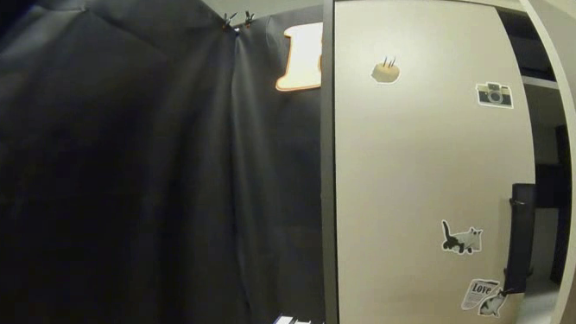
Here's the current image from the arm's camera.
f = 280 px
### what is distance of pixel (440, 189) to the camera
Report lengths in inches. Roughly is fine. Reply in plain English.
The distance between the lens and pixel (440, 189) is 11 inches.

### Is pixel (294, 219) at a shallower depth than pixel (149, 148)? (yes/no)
No

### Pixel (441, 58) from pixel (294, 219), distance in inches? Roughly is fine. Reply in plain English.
Pixel (441, 58) and pixel (294, 219) are 24 inches apart.

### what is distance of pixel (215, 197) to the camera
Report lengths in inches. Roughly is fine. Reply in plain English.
The distance between the camera and pixel (215, 197) comes out to 32 inches.

